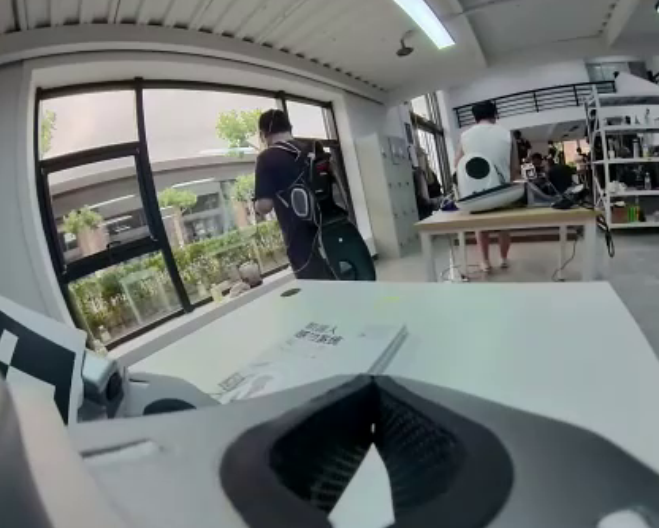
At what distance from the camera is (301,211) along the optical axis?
51.02 inches

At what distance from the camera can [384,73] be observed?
10.284 ft

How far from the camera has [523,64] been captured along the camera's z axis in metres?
2.262

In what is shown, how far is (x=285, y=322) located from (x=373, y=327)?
0.194 metres

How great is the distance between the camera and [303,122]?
317.1 centimetres

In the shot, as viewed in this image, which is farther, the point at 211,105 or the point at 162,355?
the point at 211,105

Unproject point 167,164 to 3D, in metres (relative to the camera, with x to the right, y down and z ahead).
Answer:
(-1.577, -0.926, 2.033)

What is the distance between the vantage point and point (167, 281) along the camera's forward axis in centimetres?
209.8

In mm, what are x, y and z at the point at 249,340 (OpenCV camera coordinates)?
(-153, 142, 441)

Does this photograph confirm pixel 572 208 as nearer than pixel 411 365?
No

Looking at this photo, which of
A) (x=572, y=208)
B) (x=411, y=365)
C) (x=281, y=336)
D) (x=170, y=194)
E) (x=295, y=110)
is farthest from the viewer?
(x=295, y=110)

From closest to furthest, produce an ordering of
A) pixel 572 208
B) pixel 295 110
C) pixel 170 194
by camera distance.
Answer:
pixel 572 208, pixel 170 194, pixel 295 110

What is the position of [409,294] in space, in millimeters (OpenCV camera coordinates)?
(156, 60, 448)

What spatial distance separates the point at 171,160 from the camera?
2.068 m

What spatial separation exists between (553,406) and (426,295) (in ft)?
0.967

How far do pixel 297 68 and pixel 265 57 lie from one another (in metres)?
0.455

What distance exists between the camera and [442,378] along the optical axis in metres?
0.225

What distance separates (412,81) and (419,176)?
1.776 m

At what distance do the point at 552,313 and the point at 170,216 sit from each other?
8.649 feet

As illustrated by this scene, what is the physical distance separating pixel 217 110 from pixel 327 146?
1631 mm

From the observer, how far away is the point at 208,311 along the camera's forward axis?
2044mm

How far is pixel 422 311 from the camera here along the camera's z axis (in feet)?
1.221

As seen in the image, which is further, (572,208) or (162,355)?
(572,208)
